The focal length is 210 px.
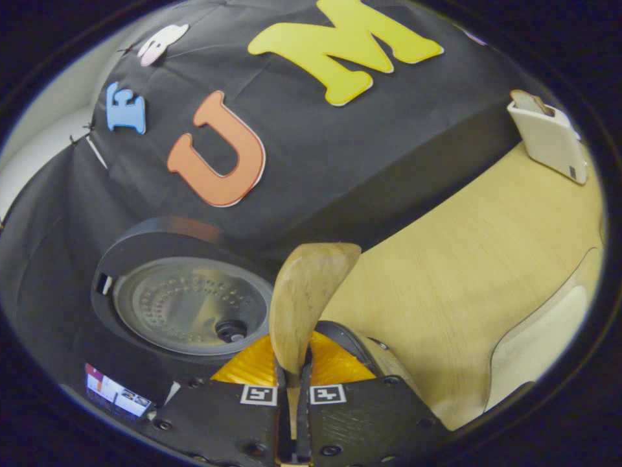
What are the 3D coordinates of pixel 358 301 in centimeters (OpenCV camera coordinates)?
(11.0, 16.9, 44.5)

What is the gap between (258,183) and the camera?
0.528 metres

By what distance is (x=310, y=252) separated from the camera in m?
0.089

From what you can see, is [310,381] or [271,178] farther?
[271,178]

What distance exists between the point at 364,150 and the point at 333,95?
0.507 ft

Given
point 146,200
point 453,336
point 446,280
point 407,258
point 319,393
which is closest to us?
point 319,393

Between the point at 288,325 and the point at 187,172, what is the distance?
0.620 metres

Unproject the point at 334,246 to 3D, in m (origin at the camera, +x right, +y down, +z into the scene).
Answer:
(0.011, 0.006, 0.095)

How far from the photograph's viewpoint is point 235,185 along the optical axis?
53.8 cm

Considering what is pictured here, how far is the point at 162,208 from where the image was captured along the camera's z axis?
0.611 m

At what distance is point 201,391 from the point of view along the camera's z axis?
0.051 metres

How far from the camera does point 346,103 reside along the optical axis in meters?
0.369

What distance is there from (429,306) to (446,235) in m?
0.187

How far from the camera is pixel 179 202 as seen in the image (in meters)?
0.591

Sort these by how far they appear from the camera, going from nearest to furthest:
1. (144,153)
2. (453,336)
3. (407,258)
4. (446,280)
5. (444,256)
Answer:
(453,336) → (446,280) → (444,256) → (407,258) → (144,153)

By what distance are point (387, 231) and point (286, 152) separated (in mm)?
357

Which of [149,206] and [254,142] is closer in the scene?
[254,142]

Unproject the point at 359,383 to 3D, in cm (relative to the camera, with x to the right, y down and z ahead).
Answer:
(2.3, 6.9, 6.6)

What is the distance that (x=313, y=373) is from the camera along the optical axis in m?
0.080

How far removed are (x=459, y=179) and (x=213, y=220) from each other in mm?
715

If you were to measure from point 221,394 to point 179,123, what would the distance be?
67.2 centimetres

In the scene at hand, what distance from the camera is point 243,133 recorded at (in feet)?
1.480

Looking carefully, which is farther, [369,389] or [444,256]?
[444,256]
